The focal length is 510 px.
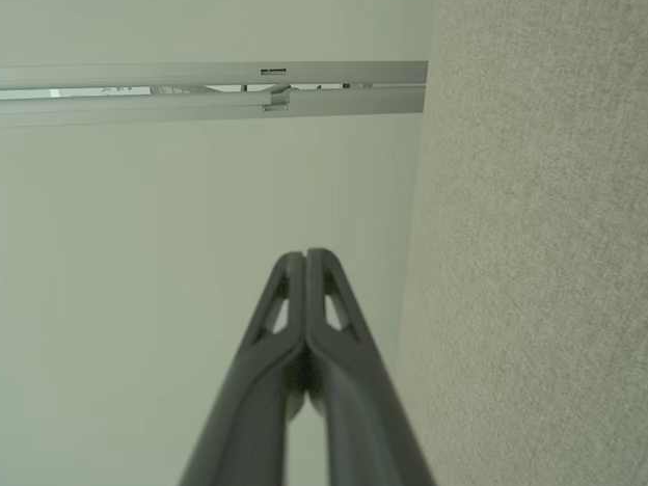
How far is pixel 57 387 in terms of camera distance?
90.9 cm

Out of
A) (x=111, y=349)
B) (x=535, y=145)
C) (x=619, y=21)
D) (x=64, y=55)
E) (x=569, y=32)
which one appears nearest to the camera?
(x=619, y=21)

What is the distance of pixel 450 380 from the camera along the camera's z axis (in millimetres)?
367

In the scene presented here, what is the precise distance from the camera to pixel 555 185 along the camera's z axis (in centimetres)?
23.2

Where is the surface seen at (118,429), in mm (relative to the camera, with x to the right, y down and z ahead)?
(-395, 360, 971)

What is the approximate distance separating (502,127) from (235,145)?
0.523 meters

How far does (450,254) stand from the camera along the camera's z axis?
361mm

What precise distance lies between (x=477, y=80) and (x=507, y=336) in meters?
0.151

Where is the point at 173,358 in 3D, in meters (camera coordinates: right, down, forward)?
(-0.268, 0.208, 0.908)

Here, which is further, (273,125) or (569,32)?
(273,125)

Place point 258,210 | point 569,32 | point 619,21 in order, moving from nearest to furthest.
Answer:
point 619,21 → point 569,32 → point 258,210

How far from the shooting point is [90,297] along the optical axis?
32.71 inches

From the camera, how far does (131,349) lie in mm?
889

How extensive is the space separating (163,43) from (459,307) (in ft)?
1.790

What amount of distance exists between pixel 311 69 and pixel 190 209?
10.95 inches

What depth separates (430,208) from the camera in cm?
41.6

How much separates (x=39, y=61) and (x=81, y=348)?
48.4 cm

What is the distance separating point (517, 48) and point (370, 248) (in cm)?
59.3

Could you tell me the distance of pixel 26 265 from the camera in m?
0.790

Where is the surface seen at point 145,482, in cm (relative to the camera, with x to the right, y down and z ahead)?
(-36.8, 49.6, 104.9)

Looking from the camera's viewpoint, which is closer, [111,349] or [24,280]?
[24,280]

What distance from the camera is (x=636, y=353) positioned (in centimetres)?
18.9

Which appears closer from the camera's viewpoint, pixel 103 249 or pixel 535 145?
pixel 535 145
